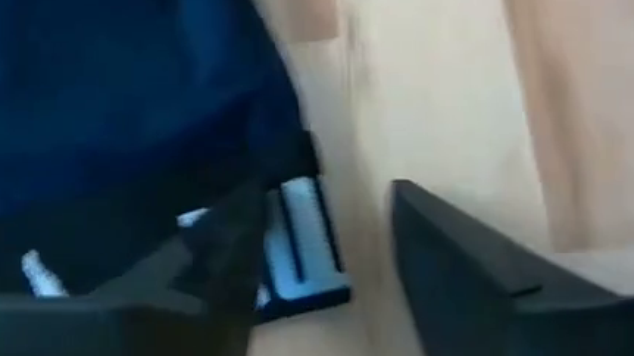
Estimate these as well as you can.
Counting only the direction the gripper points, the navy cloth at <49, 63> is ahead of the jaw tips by 2.5 cm.
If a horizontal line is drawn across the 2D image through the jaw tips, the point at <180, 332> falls below it.
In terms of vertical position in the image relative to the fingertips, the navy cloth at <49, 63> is further up.
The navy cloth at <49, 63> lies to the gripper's left.
